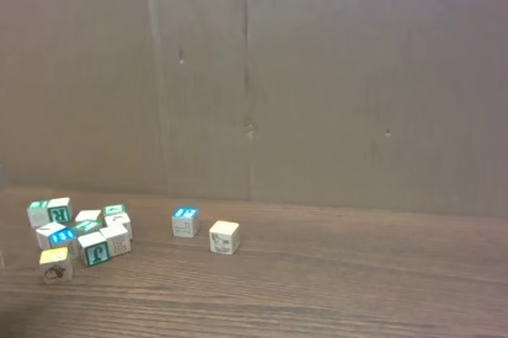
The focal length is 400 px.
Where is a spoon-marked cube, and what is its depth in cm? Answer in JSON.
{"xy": [55, 257], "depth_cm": 46.6}
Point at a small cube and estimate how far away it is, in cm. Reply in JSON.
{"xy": [224, 231], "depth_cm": 49.2}
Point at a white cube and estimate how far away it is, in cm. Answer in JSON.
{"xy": [116, 232], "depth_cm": 51.3}
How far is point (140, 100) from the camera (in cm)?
64.8
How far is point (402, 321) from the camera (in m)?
0.369
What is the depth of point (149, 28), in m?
0.593
